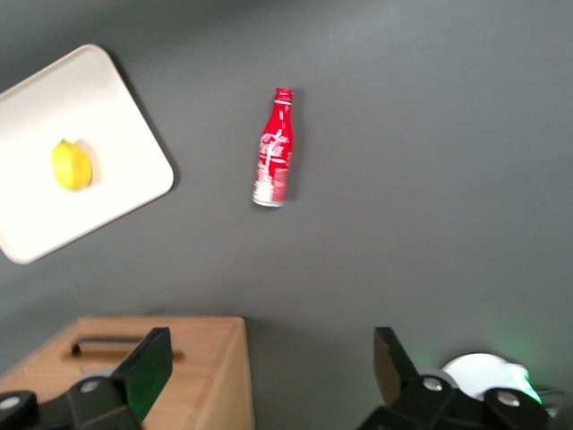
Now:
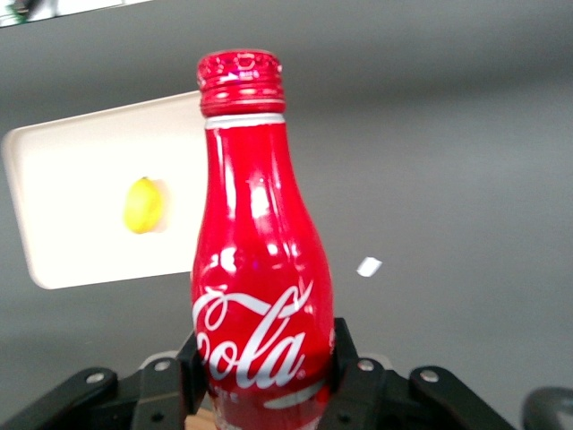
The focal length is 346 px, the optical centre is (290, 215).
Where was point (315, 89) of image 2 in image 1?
[177, 15]
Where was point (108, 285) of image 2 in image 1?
[74, 243]
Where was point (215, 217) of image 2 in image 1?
moved
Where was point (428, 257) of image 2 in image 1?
[320, 132]
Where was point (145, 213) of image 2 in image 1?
[74, 170]
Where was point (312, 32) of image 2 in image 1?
out of view
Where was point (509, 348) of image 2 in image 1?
[408, 186]
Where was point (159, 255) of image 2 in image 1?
[105, 205]
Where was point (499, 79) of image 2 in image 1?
out of view
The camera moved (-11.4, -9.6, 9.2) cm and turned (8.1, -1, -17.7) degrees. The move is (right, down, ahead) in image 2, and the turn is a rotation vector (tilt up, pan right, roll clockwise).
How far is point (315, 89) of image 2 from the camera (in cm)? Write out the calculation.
Same point in image 1: (177, 15)
Lens distortion: small
Corrected for the turn = (177, 15) rotated by (-8.1, 1, 17.7) degrees = (245, 54)
Parallax in x = 245 - 315 = -70 px
Pixels from centre = 245 - 290 = -45 px
Depth = (focal length * move right - pixels from centre * move ahead) / parallax = (346 * (-11.4) - (-45) * 9.2) / (-70) = (-3944.4 - (-414)) / (-70) = -3530.4 / (-70) = 50.4 cm
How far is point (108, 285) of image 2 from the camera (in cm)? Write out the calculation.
Same point in image 1: (74, 243)
Lens distortion: small
Corrected for the turn = (74, 243) rotated by (-8.1, 1, 17.7) degrees = (75, 225)
Parallax in y = 225 - 285 = -60 px
Pixels from centre = 225 - 215 = 10 px
Depth = (focal length * move down - pixels from centre * move ahead) / parallax = (346 * (-9.6) - 10 * 9.2) / (-60) = (-3321.6 - 92) / (-60) = -3413.6 / (-60) = 56.9 cm
